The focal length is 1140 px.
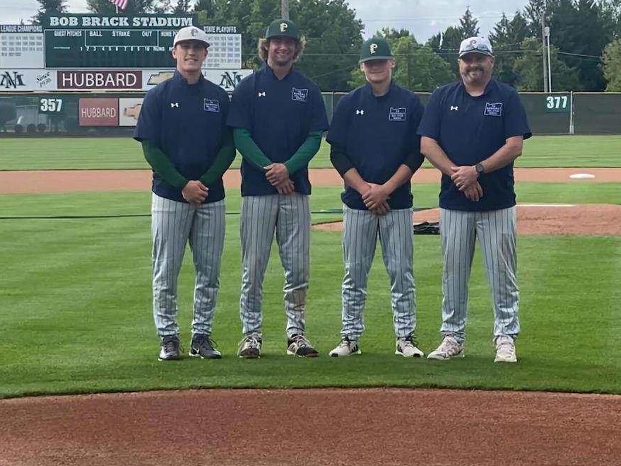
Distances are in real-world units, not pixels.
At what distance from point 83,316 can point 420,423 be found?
12.5ft

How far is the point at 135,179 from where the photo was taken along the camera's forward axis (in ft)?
82.6

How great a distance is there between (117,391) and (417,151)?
7.74 ft

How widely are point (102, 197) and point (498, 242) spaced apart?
14.3 m

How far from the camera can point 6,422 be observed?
18.2ft

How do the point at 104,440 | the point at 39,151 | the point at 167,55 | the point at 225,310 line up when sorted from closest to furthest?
the point at 104,440 → the point at 225,310 → the point at 39,151 → the point at 167,55

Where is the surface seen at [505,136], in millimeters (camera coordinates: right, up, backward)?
(1168, 579, -6856)

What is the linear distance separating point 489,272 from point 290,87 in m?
1.67

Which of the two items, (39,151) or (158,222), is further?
(39,151)

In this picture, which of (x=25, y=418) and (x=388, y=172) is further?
(x=388, y=172)

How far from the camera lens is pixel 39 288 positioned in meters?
9.95

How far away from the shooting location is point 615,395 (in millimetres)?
6070

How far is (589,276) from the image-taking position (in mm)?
10466

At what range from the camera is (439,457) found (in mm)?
4889

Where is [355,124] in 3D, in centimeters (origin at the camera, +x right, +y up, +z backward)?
(27, 67, -705)

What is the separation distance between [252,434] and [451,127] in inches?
98.5

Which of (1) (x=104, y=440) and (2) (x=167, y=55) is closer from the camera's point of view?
(1) (x=104, y=440)

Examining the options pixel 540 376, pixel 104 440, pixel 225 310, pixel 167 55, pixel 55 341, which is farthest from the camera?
pixel 167 55

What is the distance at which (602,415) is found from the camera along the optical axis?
5.66m

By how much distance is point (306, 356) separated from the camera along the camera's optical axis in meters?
7.13

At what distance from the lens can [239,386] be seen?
20.7 feet

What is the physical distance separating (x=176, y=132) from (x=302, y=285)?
4.04 ft

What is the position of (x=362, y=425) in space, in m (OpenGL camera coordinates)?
(0.25, -0.92, -5.44)
